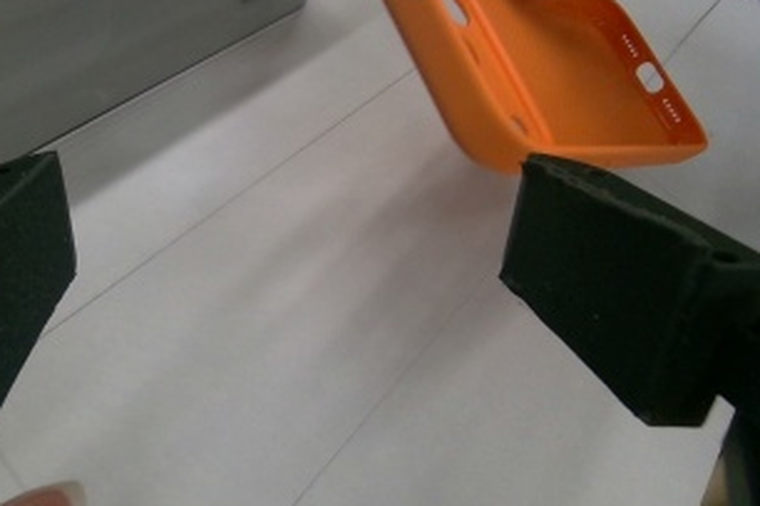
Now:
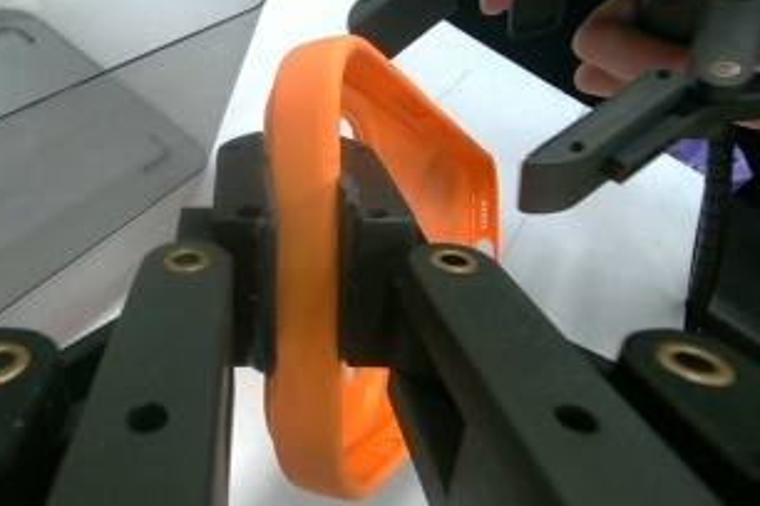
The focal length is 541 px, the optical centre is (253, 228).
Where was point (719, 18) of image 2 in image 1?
out of view
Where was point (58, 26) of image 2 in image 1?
out of view
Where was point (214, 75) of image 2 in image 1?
out of view
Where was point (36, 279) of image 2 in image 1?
[135, 88]
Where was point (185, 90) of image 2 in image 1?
out of view
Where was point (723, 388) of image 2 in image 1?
on the gripper
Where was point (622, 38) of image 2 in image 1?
out of view
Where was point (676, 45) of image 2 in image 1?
out of view
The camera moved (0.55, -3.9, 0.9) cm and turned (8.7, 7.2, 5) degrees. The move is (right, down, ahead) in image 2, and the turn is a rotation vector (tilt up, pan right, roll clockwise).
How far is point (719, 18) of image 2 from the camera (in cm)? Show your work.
In image 1: out of view, so can't triangulate
Estimated depth ≈ 14.5 cm
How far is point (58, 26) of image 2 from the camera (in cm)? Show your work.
In image 1: out of view, so can't triangulate
Estimated depth ≈ 31.9 cm
